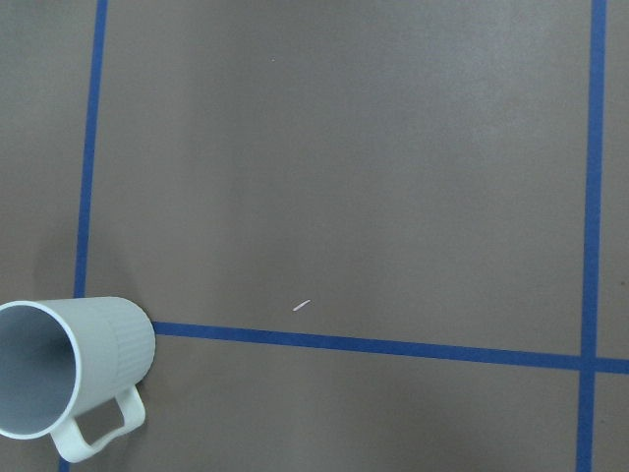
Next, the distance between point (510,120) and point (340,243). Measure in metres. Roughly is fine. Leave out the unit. 0.15
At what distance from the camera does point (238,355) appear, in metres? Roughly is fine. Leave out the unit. 0.35
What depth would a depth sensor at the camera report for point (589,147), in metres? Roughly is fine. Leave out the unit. 0.32
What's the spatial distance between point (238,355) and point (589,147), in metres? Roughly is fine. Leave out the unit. 0.30
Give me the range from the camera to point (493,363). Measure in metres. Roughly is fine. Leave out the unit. 0.32
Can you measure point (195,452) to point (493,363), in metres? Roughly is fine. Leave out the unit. 0.24
